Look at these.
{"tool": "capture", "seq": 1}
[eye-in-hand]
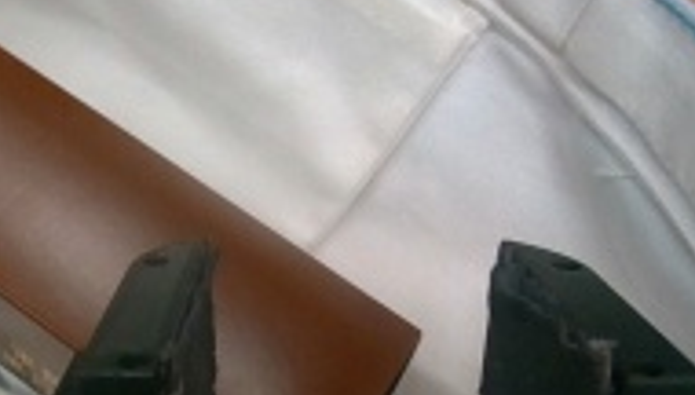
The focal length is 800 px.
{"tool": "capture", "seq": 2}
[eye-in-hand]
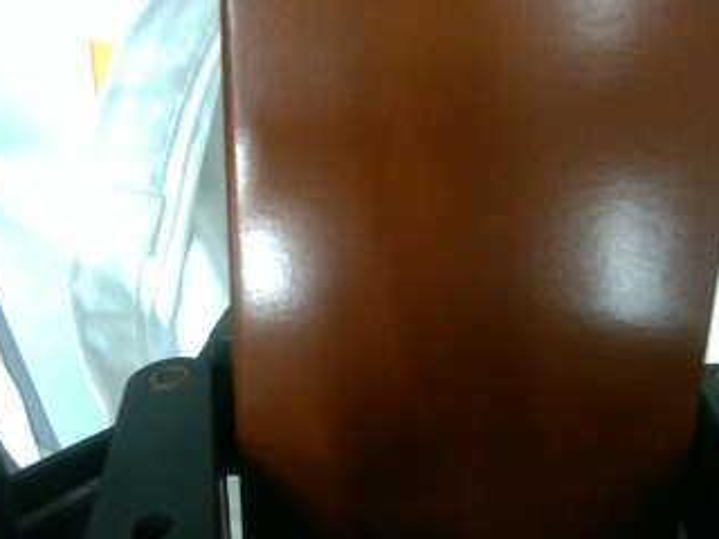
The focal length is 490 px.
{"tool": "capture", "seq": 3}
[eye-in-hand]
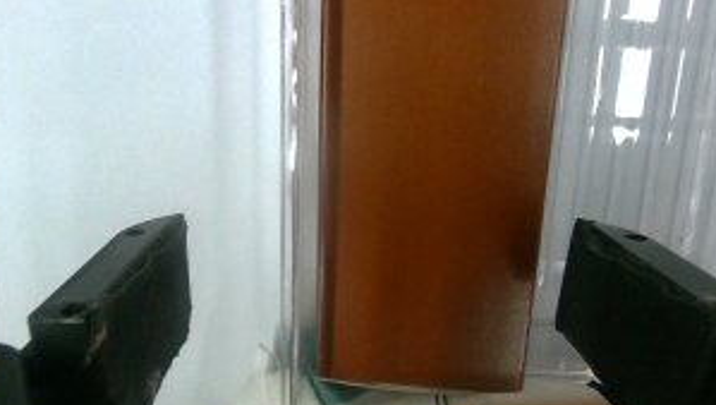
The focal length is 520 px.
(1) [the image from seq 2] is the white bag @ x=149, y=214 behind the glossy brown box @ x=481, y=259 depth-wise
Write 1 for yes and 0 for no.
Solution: 1
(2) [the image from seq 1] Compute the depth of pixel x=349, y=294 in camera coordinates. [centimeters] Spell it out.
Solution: Seventeen centimetres.
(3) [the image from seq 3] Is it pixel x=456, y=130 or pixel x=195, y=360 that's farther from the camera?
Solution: Pixel x=195, y=360.
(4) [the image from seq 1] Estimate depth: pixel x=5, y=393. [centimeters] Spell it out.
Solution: Nineteen centimetres.
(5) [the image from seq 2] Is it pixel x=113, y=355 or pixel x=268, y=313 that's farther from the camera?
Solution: Pixel x=113, y=355.
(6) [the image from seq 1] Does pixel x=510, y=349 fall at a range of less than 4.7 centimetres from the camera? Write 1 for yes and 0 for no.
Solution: 0
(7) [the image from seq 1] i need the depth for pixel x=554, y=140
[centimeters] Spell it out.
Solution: Twenty-two centimetres.
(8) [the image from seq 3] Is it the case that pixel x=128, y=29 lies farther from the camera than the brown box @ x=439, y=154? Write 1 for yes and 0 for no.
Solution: 1
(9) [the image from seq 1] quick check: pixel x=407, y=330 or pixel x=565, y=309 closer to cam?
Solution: Pixel x=565, y=309.
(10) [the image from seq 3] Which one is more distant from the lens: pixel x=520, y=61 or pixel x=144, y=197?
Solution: Pixel x=144, y=197.
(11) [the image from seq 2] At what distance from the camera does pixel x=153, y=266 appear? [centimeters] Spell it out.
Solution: Nineteen centimetres.
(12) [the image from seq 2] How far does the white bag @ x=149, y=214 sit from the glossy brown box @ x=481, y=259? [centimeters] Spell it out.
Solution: Fifteen centimetres.
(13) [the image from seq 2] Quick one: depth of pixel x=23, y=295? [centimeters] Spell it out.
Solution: Twenty-three centimetres.
